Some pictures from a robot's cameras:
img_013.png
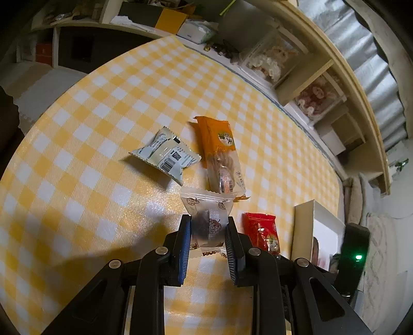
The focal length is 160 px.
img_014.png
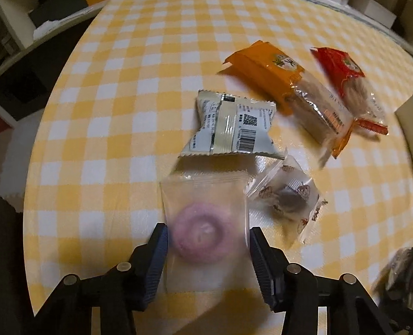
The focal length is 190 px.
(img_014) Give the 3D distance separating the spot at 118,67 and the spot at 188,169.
14.2 centimetres.
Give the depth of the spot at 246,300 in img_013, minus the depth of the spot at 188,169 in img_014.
3.7 centimetres.
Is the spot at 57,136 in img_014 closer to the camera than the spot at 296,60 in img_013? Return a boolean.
True
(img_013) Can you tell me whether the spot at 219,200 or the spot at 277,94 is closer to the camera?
The spot at 219,200.
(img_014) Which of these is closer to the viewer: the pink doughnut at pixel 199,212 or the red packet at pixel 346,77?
The pink doughnut.
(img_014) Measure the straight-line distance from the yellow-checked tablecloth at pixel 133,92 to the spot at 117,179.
8.2 centimetres.
